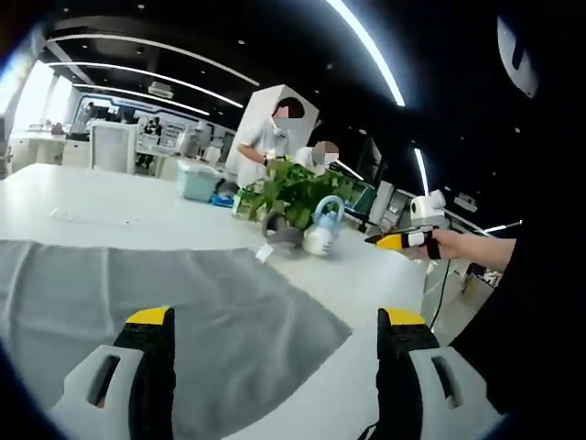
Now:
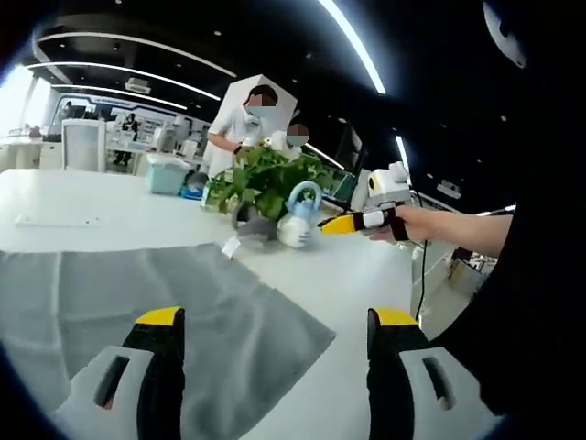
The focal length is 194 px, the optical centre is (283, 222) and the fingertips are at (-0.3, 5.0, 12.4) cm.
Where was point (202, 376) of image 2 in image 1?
[246, 358]
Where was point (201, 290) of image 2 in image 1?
[243, 288]
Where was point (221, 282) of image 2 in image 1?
[258, 283]
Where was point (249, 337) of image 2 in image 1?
[283, 329]
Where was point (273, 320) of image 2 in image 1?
[303, 315]
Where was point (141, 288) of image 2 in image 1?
[191, 284]
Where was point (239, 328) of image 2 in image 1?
[275, 320]
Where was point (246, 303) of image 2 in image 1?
[281, 300]
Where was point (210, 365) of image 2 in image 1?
[252, 350]
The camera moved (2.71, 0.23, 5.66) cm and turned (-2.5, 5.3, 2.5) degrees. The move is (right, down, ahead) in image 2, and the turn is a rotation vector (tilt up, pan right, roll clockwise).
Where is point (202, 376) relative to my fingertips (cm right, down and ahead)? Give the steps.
In image 1: (246, 358)
Lens distortion: too large to triangulate
Estimated depth ≈ 14.0 cm
Right of the camera ≈ -8.3 cm
Down from the camera ≈ 15.8 cm
Offset = (right, down, depth) − fingertips = (-8.3, 15.8, 14.0) − (-0.3, 5.0, 12.4) = (-8.0, 10.8, 1.6) cm
Would closing now pinch that exact spot? no
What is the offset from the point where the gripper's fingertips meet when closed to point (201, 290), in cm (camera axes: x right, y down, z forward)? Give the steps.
In image 1: (243, 288)
Lens distortion: too large to triangulate
Estimated depth ≈ 27.5 cm
Right of the camera ≈ -12.9 cm
Down from the camera ≈ 10.6 cm
Offset = (right, down, depth) − fingertips = (-12.9, 10.6, 27.5) − (-0.3, 5.0, 12.4) = (-12.6, 5.6, 15.1) cm
Would closing now pinch that exact spot? no
